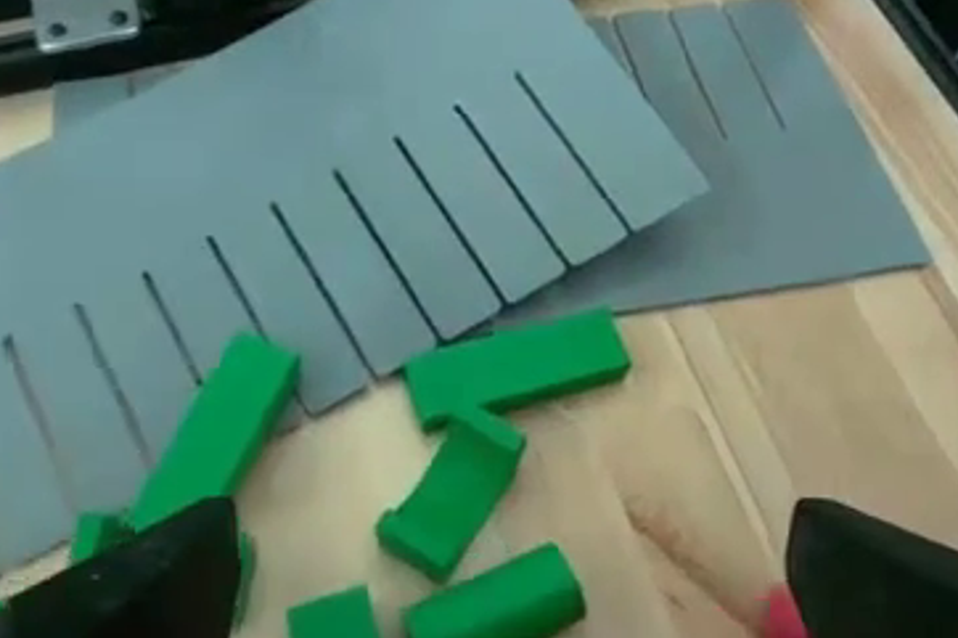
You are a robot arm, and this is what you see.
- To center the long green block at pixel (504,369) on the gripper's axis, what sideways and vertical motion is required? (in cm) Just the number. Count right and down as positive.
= 1.6, 5.8
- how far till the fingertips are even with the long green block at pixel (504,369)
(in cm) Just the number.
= 23.8
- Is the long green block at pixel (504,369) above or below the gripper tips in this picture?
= above
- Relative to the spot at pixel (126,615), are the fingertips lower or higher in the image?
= higher
